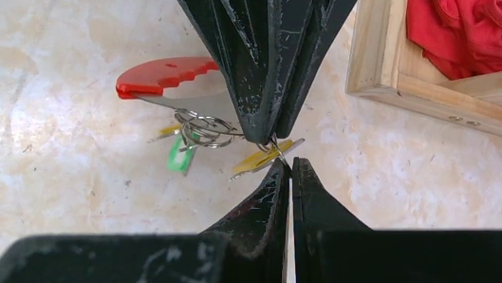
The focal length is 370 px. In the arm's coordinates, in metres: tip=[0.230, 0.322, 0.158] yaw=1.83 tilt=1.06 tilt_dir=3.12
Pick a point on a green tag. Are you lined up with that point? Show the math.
Green tag: pixel (180, 159)
Going straight down, the gripper lands at: (210, 161)
Offset right in the image: about -0.021 m
Offset up in the image: about 0.002 m
Image right, in the arm's axes = (cos(yaw), sin(yaw)) = (cos(1.83), sin(1.83)) = (-0.256, 0.967)
Image up, in the arm's axes = (-sin(yaw), cos(yaw)) = (-0.967, -0.256)
Move = offset right * image right + offset up * image up = -0.021 * (-0.256, 0.967) + 0.002 * (-0.967, -0.256) = (0.003, -0.021) m
Target = tip + move = (0.230, 0.322) + (0.003, -0.021) = (0.233, 0.301) m
Distance to move = sqrt(0.003^2 + (-0.021)^2) = 0.021 m
Lined up (within 0.02 m)? 0.021 >= 0.02, so no
